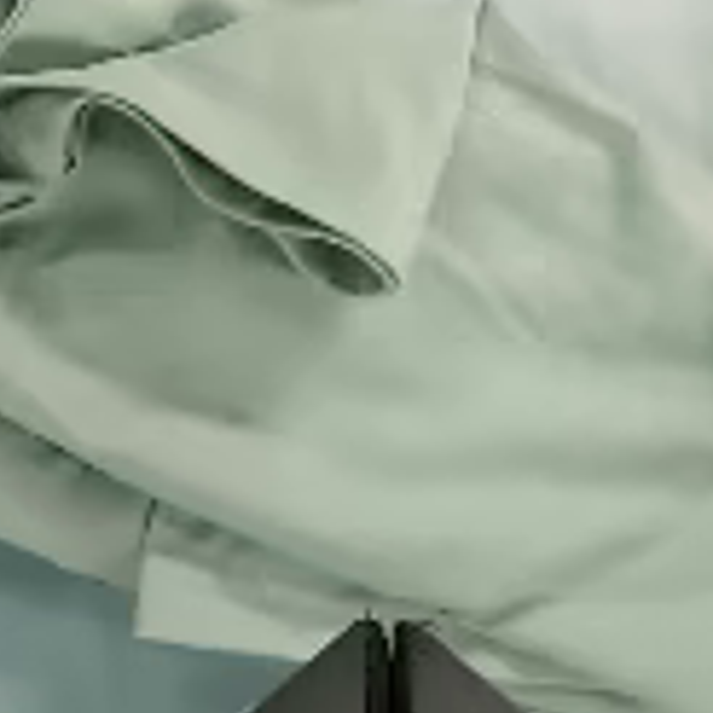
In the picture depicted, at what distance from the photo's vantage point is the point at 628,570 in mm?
427

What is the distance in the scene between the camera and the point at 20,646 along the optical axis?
1.097ft

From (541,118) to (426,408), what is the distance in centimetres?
10.3

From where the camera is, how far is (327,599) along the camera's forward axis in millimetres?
376

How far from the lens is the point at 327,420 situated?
1.259 ft

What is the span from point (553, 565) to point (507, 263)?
92mm

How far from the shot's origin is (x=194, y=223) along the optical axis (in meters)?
0.373

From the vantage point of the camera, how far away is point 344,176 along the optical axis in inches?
15.67

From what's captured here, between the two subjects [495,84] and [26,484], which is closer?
[26,484]

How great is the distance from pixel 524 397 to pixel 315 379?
0.230 ft

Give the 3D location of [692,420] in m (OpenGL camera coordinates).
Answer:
(0.109, -0.021, -0.448)

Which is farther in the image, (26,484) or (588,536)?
(588,536)

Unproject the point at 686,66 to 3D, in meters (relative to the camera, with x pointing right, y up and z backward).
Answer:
(0.110, 0.097, -0.468)

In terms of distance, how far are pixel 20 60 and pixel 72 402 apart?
0.086 metres

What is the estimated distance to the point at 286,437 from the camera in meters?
0.377

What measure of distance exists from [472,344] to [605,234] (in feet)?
0.213

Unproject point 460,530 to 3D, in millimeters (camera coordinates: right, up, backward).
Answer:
(30, -50, -399)

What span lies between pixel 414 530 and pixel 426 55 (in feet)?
0.460

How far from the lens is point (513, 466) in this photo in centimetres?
41.1

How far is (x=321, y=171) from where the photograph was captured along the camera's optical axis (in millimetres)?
394

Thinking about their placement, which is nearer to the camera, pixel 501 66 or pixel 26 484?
pixel 26 484
